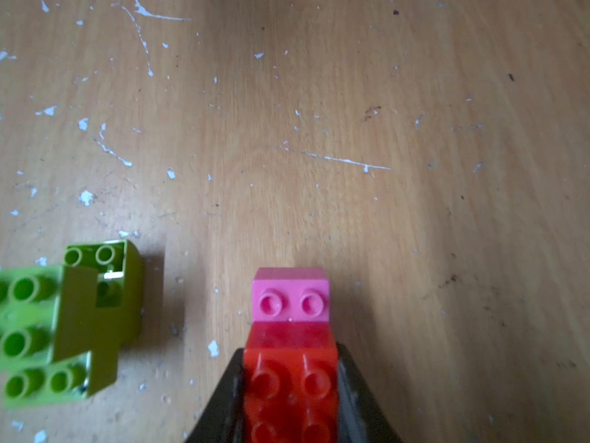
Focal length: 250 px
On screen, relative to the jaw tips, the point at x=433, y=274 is higher.
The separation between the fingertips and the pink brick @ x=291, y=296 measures 2.3 cm.
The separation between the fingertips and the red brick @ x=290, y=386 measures 1.7 cm.
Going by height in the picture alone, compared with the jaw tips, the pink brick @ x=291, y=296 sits higher.
